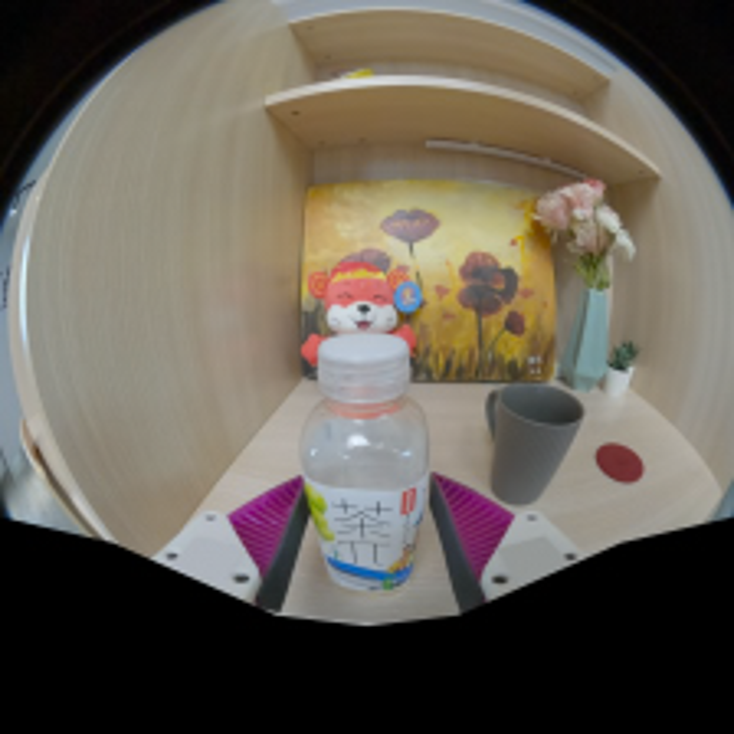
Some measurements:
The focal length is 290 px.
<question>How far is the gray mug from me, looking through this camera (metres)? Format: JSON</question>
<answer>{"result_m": 0.194}</answer>
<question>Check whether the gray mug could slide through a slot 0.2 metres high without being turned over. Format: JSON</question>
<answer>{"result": true}</answer>
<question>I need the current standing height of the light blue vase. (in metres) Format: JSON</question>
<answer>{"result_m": 0.185}</answer>
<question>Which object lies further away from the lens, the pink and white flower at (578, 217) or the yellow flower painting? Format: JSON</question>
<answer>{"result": "yellow flower painting"}</answer>
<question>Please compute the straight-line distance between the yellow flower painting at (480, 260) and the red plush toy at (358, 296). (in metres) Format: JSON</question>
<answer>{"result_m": 0.247}</answer>
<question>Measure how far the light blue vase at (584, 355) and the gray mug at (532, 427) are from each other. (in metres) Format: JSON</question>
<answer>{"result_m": 0.372}</answer>
